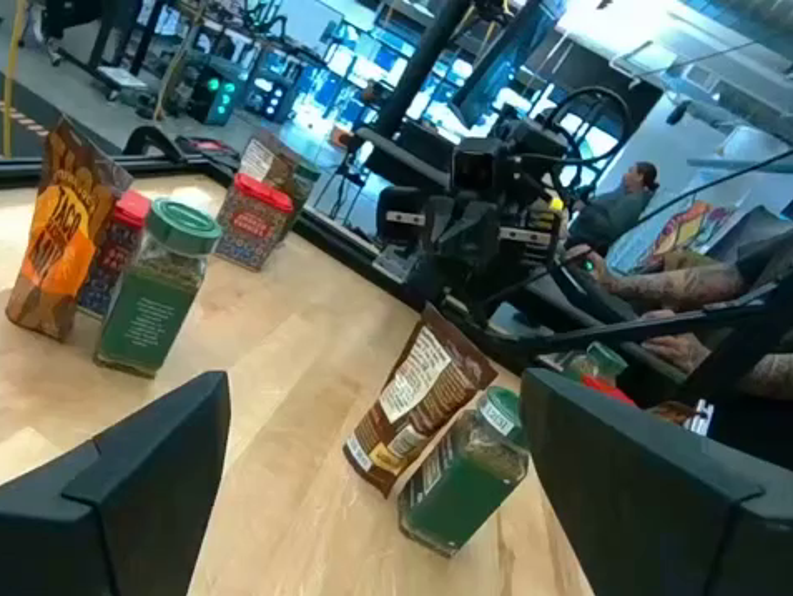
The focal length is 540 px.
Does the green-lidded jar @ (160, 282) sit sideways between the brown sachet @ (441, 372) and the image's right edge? no
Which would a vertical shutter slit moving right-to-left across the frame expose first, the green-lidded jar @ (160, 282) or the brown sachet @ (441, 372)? the brown sachet
